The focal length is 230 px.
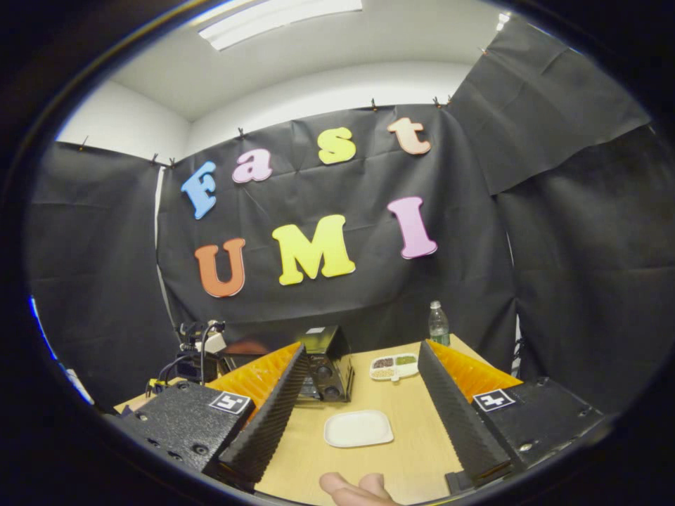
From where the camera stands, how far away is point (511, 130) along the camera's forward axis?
0.567m

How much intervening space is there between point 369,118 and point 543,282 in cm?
129.0

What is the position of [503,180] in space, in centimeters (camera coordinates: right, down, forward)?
(73.3, -38.2, 75.3)

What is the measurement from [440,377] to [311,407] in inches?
23.32

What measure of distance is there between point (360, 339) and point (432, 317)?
1.449 feet

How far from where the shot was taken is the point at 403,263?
0.952m

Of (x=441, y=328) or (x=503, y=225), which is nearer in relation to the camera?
(x=441, y=328)

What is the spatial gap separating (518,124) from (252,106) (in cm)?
163.8

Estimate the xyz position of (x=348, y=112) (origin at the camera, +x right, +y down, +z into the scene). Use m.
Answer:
(0.038, -0.941, 1.076)

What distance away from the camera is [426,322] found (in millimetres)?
909

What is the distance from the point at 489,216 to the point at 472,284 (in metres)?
0.383

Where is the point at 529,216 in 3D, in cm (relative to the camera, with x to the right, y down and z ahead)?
(77.0, -17.7, 65.3)

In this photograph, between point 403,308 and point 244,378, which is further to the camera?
point 403,308

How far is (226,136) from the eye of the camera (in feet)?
3.924

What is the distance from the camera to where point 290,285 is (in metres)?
1.040

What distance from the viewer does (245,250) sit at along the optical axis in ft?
3.518

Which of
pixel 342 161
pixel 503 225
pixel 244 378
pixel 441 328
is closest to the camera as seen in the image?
pixel 244 378

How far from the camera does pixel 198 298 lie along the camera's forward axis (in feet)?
3.507

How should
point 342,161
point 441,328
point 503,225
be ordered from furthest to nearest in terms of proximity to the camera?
point 342,161
point 503,225
point 441,328

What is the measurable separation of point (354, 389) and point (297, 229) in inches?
32.14

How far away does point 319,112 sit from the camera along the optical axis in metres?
1.118

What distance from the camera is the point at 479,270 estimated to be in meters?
0.878

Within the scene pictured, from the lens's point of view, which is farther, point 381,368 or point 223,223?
point 223,223
